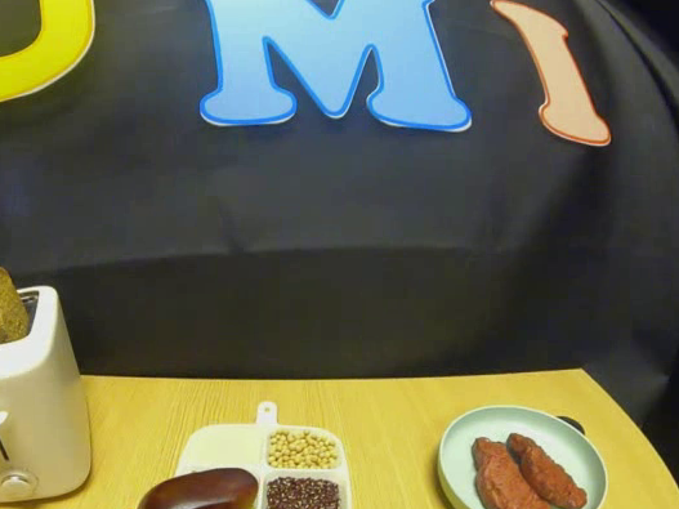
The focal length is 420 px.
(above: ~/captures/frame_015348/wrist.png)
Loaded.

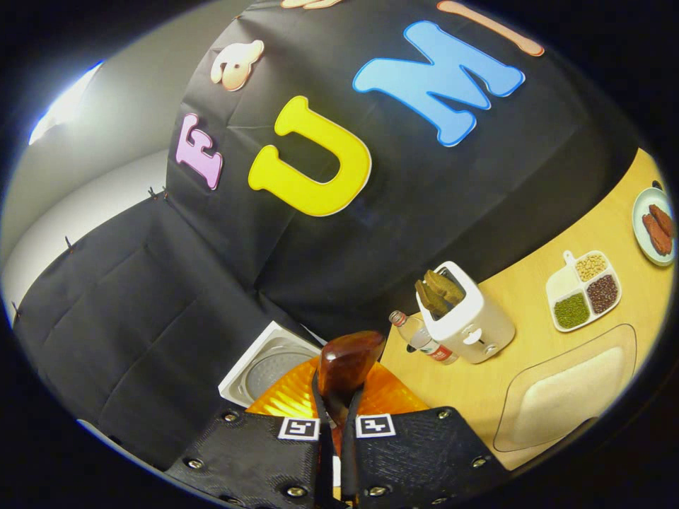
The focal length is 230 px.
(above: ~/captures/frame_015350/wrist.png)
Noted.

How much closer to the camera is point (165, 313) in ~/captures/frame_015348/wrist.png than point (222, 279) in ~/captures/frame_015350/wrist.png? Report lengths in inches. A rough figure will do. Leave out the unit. 10
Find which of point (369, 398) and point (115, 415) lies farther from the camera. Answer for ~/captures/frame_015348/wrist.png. point (369, 398)
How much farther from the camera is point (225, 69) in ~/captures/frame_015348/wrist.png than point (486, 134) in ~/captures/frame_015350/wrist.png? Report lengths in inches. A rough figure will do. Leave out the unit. 6
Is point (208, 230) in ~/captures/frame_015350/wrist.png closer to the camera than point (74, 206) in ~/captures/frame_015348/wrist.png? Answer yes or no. no
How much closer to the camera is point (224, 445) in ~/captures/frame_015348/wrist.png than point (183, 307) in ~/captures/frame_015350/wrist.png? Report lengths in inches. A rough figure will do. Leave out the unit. 10
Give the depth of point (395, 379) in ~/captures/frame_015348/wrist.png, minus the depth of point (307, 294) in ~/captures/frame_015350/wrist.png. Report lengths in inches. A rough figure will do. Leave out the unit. -5
